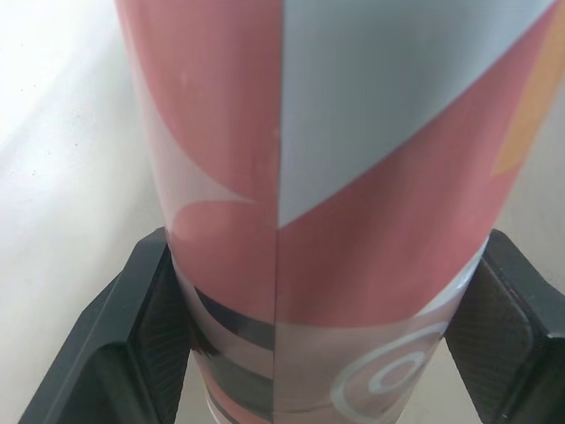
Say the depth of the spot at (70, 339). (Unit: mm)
58
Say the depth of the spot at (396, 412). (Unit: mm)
79
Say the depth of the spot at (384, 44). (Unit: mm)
43
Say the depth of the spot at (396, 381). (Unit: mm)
67
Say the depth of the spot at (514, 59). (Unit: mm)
48
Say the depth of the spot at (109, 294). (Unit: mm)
64
